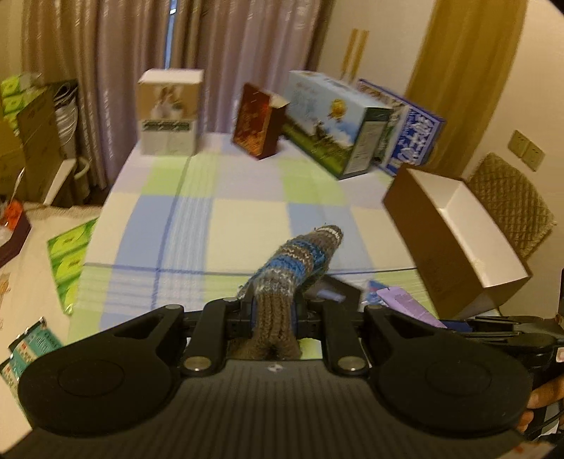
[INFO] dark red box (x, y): (257, 122)
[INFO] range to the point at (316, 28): 113.4 centimeters
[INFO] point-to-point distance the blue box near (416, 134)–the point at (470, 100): 41.9 centimeters
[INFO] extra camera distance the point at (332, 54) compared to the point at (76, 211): 38.2 centimeters
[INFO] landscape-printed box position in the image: (331, 124)
